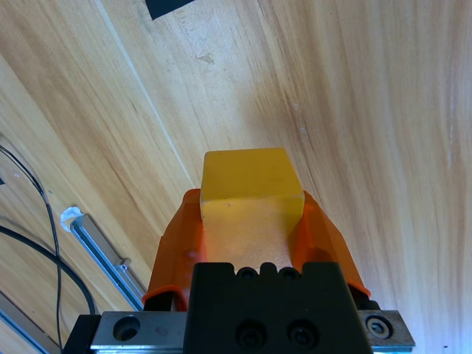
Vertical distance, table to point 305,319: 6.5in.
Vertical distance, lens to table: 8.3in.
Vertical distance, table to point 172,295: 6.0in.
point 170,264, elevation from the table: 5.6in.
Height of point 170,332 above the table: 6.6in.
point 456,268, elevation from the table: 0.0in.
